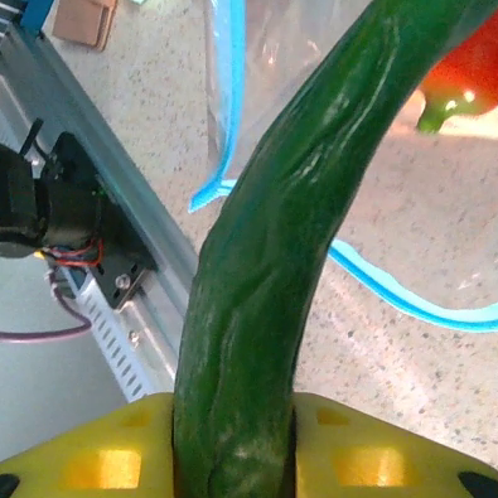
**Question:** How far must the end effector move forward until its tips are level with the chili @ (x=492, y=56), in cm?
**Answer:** 12.8 centimetres from the fingertips.

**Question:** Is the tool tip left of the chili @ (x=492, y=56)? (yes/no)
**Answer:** yes

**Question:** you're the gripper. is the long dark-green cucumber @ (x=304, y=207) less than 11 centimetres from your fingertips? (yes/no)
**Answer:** yes

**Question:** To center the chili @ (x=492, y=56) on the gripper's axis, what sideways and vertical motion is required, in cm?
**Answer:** The gripper should go 9.7 centimetres to the right and 5.2 centimetres up.

